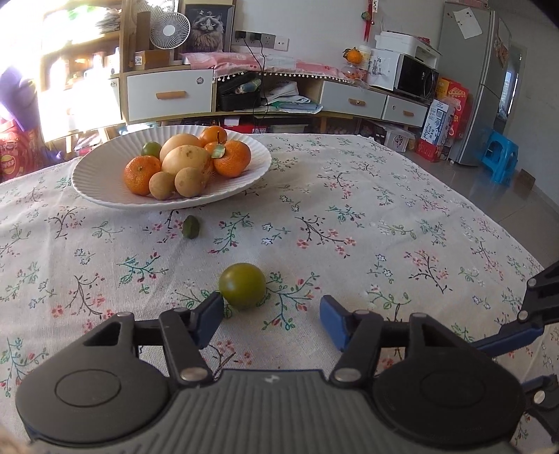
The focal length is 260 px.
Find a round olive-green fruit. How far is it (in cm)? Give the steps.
Pixel: (243, 285)
Opposite edges: (227, 267), (259, 303)
Span in the image = √((259 − 227)² + (303 − 267)²) = 48 px
Physical span ≈ 3.1 cm
Distance from the camera = focal length × physical span / span in the image = 260 × 3.1 / 48 = 16.8 cm
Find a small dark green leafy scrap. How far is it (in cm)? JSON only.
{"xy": [190, 227], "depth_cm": 21.9}
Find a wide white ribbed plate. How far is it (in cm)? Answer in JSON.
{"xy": [259, 164], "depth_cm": 25.6}
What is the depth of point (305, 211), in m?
0.25
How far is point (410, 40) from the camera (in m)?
1.03
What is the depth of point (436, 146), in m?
1.52
